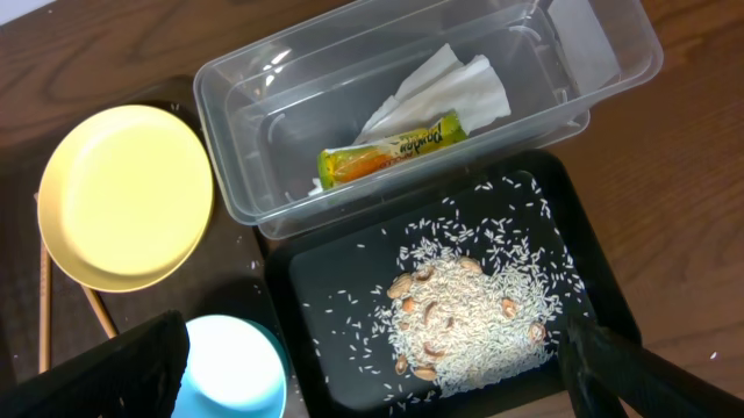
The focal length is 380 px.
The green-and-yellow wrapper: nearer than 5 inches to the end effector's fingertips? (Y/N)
N

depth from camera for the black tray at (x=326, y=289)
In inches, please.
13.9

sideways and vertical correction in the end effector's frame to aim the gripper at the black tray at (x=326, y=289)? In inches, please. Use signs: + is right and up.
[-1.6, -5.7]

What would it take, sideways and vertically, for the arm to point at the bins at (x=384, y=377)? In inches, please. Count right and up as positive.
[0.5, -8.1]

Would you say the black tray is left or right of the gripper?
left

